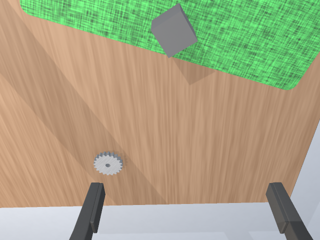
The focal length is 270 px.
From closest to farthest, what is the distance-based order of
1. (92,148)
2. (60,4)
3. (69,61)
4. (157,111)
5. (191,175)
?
(60,4)
(69,61)
(157,111)
(92,148)
(191,175)

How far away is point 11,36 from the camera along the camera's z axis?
360mm

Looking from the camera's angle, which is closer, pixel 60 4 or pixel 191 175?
pixel 60 4

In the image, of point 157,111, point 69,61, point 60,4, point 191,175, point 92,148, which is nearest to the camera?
point 60,4

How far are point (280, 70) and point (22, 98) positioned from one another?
0.39 m

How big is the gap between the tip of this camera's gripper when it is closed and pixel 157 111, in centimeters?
29.3

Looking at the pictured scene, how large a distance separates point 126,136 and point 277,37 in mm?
275

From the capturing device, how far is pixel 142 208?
202.2 cm

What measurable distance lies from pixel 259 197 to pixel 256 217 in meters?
1.72

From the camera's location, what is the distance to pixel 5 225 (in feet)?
7.10

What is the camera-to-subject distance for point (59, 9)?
1.113 feet

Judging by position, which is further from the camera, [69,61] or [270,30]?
[69,61]

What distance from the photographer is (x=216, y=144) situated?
18.55 inches

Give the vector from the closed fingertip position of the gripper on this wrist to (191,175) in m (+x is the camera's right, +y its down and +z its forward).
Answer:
(0.047, 0.070, 0.375)

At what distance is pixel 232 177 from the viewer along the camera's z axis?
52.0 cm

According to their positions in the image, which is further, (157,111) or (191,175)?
(191,175)

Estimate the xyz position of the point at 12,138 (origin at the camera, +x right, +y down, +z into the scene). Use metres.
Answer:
(-0.255, 0.032, 0.465)

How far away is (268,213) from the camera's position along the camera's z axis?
2.04 meters

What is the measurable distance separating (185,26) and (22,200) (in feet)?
1.62

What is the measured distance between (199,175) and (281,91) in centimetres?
21.4

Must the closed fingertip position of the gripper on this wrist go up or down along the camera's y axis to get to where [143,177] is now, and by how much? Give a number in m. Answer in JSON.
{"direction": "down", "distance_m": 0.076}

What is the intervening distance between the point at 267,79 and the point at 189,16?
150mm

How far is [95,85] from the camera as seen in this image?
15.88 inches

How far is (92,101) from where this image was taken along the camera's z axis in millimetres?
420

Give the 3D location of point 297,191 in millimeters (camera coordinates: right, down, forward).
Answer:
(973, 507, 1897)

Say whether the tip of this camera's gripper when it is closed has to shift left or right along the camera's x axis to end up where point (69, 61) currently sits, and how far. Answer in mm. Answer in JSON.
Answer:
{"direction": "left", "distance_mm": 142}

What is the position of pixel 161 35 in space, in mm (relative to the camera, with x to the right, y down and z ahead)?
(1, -100, 317)
